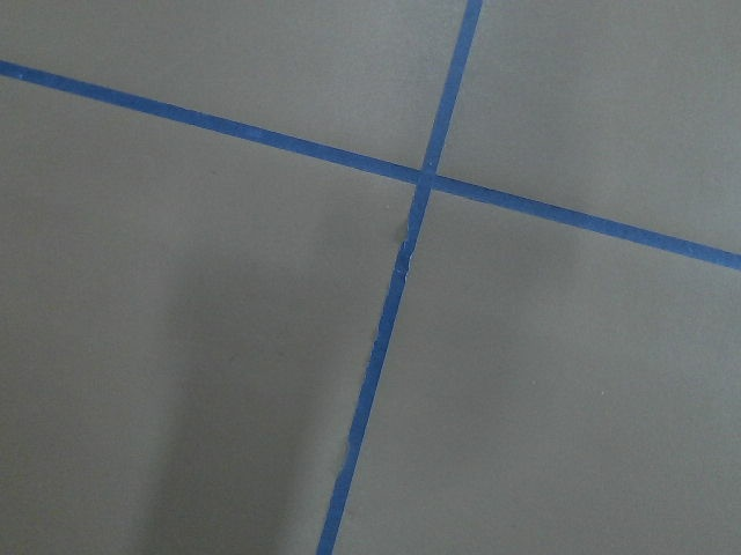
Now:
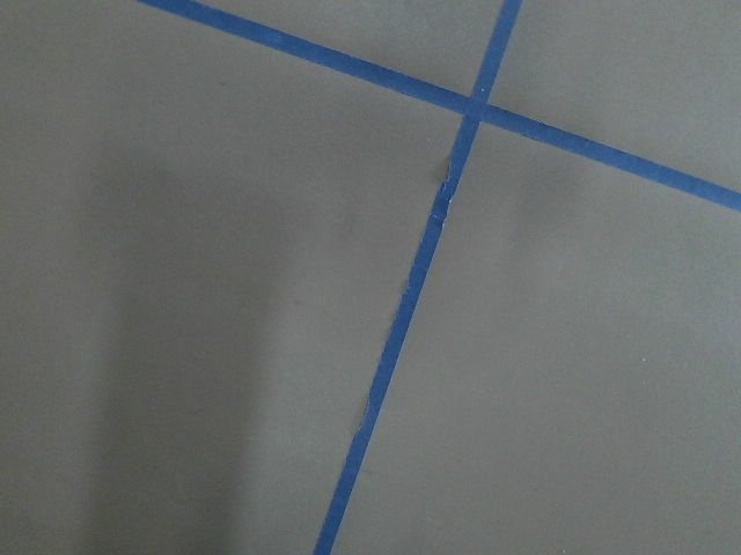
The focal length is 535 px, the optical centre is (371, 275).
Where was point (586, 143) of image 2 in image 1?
[525, 202]
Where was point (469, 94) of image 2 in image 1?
[420, 167]
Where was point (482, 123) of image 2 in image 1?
[433, 190]
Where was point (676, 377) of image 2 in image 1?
[637, 409]
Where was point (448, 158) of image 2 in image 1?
[406, 221]
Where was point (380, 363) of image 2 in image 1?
[357, 407]
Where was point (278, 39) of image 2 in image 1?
[258, 135]
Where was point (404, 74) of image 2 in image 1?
[364, 155]
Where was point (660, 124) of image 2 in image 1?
[589, 181]
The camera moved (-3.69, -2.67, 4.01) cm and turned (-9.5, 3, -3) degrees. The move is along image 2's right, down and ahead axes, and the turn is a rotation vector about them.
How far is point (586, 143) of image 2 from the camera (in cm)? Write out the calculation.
Match in image 1: (525, 202)
Lens distortion: small
With the camera's turn undone = (525, 202) rotated by (9.5, -3, 3) degrees = (506, 118)
Parallax in x = 506 − 586 = -80 px
Pixels from centre = 506 − 371 = 135 px
Depth = (focal length × move right − pixels from centre × move ahead) / parallax = (535 × (-3.69) − 135 × 4.01) / (-80) = (-1974.15 − 541.35) / (-80) = -2515.5 / (-80) = 31.4 cm
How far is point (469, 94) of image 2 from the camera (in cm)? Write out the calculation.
Match in image 1: (420, 167)
Lens distortion: small
With the camera's turn undone = (420, 167) rotated by (9.5, -3, 3) degrees = (402, 73)
Parallax in x = 402 − 469 = -67 px
Pixels from centre = 402 − 371 = 31 px
Depth = (focal length × move right − pixels from centre × move ahead) / parallax = (535 × (-3.69) − 31 × 4.01) / (-67) = (-1974.15 − 124.31) / (-67) = -2098.46 / (-67) = 31.3 cm
